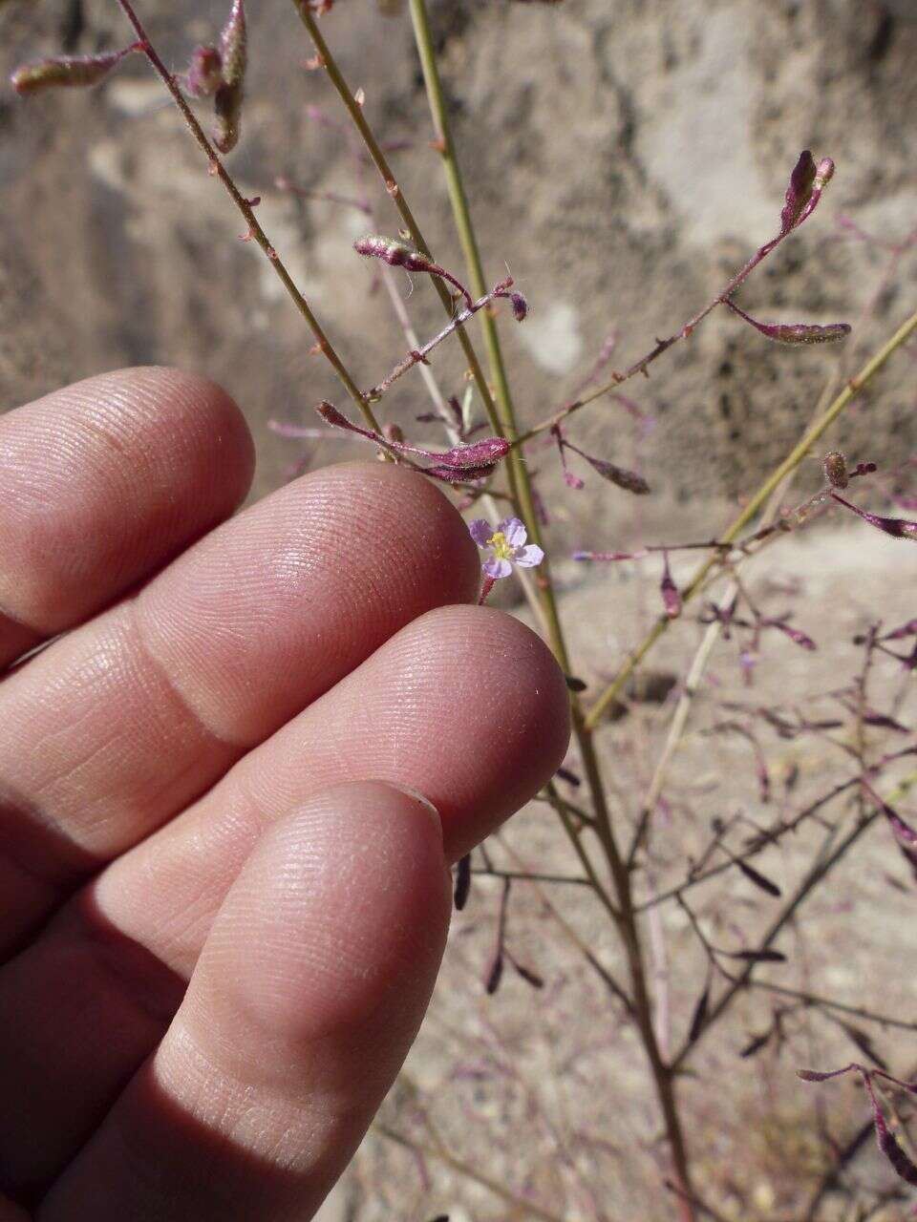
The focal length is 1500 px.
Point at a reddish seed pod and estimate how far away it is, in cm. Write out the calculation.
Pixel: (66, 71)
Opposite edges: (10, 83), (138, 49)
Size in the image = sqrt((138 - 10)^2 + (83 - 49)^2) = 132 px
Real size ≈ 1.1 cm
Depth = focal length * real size / size in the image = 1500 * 1.1 / 132 = 12.5 cm
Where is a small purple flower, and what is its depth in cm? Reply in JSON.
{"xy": [505, 546], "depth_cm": 14.9}
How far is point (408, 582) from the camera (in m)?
0.155
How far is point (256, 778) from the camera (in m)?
0.164
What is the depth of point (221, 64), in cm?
11.9
